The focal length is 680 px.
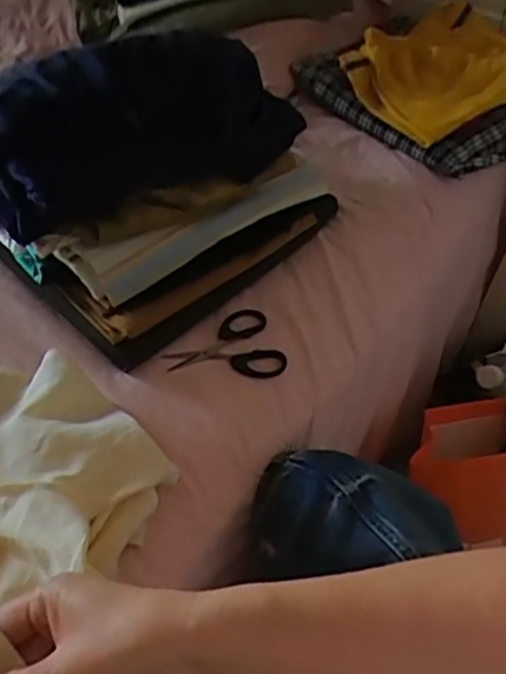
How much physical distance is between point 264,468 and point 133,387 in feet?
0.418

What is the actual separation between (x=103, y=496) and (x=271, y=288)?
0.278m

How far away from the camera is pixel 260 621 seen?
1.026ft

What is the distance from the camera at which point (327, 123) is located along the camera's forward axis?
31.90 inches

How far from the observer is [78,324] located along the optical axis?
56.6cm

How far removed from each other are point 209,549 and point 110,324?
0.197 m

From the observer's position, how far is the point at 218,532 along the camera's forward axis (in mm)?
515

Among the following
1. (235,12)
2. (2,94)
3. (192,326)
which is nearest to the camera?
(2,94)

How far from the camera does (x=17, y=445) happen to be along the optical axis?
447mm

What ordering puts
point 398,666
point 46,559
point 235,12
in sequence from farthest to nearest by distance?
point 235,12
point 46,559
point 398,666

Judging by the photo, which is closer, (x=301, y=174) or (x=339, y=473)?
(x=339, y=473)

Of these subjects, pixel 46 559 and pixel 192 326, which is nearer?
pixel 46 559

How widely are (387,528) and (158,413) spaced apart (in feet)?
0.634

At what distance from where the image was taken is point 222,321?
618mm

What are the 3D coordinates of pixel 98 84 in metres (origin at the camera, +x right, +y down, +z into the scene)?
(-0.132, -0.216, 0.583)

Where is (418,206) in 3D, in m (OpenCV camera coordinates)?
(0.192, -0.152, 0.809)

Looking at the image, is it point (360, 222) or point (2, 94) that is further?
point (360, 222)

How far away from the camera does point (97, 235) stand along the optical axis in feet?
1.720

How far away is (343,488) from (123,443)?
17.6 centimetres

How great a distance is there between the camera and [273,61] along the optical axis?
80.9 centimetres

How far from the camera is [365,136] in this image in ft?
2.677

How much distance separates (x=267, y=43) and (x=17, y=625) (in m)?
0.672

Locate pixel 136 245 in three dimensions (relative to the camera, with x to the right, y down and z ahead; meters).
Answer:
(-0.092, -0.072, 0.532)
